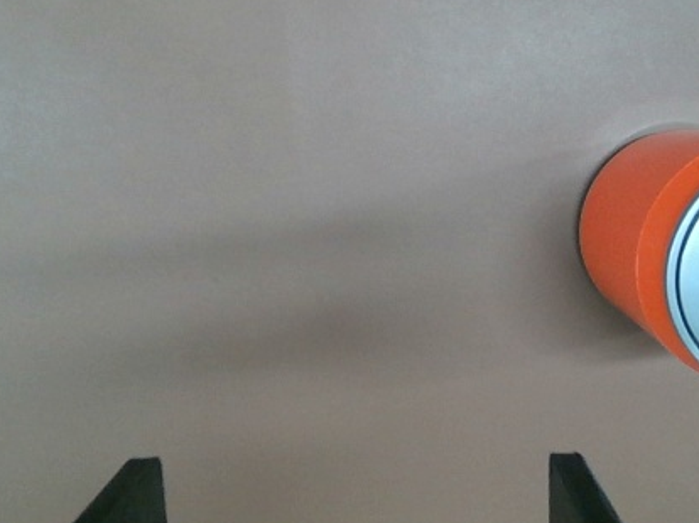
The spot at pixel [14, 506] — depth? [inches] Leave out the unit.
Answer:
28.8
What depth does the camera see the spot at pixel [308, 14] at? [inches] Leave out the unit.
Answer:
23.1
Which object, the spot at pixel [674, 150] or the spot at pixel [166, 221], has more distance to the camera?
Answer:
spot at pixel [166, 221]
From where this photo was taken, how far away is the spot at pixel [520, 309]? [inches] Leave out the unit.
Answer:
24.6
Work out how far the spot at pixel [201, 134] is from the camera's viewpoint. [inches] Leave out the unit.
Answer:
24.5
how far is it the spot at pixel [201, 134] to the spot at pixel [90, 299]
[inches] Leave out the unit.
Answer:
8.0
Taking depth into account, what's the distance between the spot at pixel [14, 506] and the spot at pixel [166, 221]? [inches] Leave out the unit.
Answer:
14.1
